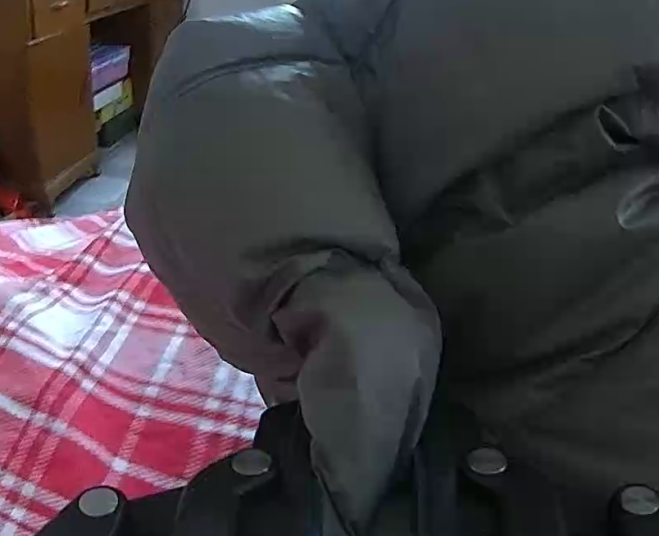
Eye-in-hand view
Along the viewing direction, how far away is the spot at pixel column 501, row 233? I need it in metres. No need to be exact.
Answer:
0.10
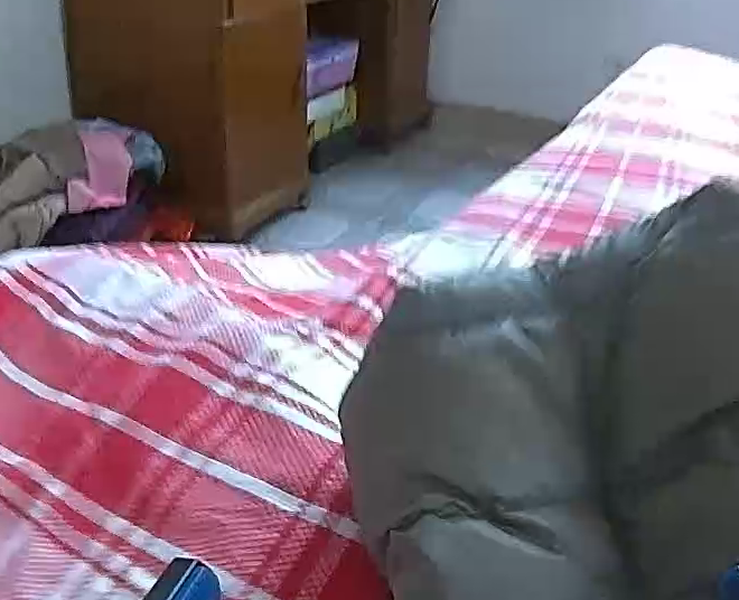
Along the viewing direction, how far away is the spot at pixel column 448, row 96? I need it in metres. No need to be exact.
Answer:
2.30
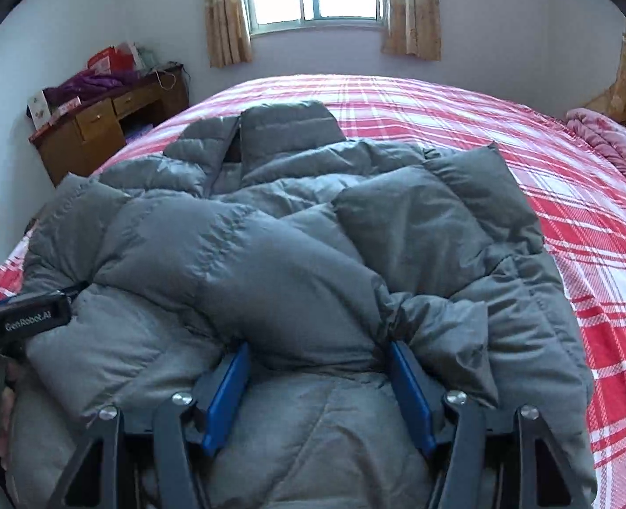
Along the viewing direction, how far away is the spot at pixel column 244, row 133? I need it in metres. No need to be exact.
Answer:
0.24
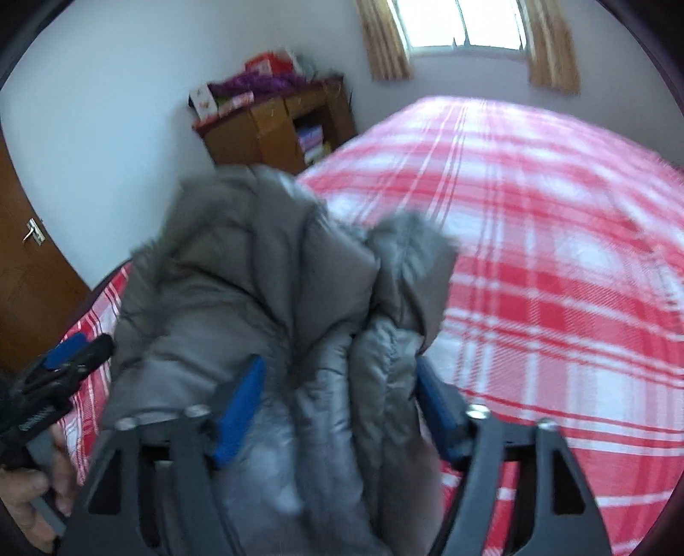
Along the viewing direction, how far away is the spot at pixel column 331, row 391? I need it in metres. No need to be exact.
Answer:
0.11
